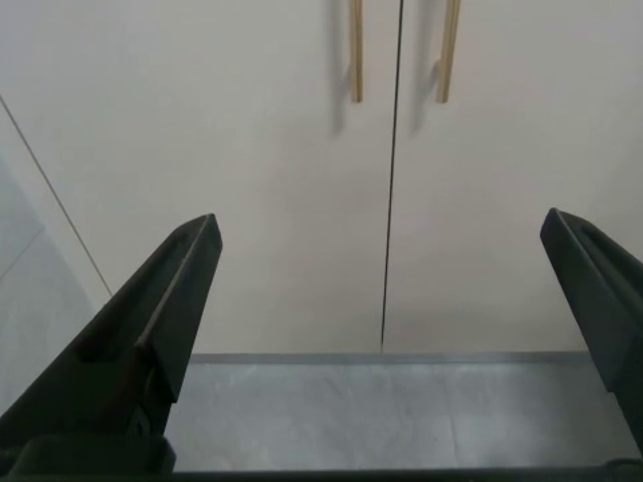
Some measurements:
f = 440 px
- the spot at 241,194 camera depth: 0.508m
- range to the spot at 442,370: 0.779m
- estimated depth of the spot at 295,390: 0.769m
